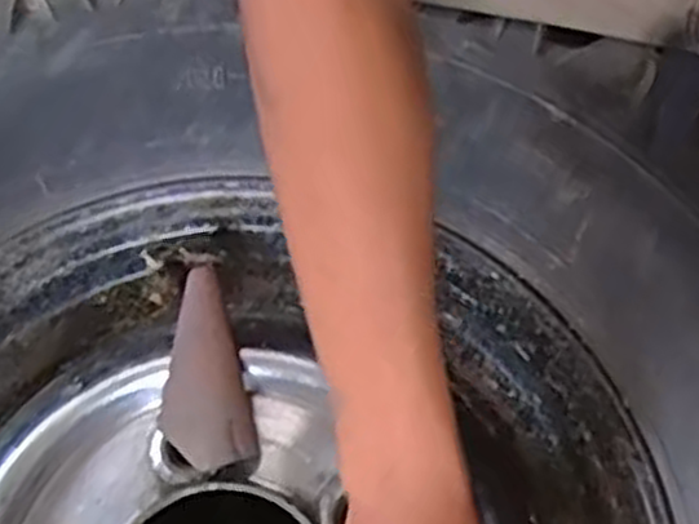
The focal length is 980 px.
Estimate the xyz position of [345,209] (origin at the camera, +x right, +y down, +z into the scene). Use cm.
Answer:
(-0.2, -2.2, 41.1)

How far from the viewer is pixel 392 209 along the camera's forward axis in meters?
0.416

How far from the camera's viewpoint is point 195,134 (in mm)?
540

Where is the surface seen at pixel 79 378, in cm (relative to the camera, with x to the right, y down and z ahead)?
(-14.5, 6.3, 53.2)

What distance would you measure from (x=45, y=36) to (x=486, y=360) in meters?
0.306

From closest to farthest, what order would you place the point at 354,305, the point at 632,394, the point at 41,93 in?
the point at 354,305 → the point at 632,394 → the point at 41,93

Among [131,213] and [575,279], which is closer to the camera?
[575,279]

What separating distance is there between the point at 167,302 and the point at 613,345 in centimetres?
25.4

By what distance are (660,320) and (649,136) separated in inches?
3.79

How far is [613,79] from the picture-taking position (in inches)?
20.67

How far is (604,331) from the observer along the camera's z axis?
49.3 cm

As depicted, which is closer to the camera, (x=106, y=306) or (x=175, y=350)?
(x=175, y=350)

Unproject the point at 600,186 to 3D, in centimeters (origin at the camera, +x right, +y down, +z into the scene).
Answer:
(12.9, -3.9, 50.2)

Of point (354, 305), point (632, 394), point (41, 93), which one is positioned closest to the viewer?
point (354, 305)

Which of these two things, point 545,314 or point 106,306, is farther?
point 106,306

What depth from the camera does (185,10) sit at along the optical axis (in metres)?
0.551

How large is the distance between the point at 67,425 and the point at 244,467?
9.6cm

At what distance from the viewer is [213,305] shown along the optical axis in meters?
0.512

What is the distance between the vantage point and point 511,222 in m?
0.513

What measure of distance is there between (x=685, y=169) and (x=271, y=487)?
269mm

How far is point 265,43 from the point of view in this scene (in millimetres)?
395

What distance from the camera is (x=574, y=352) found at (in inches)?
19.82

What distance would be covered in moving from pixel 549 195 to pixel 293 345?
15.7cm
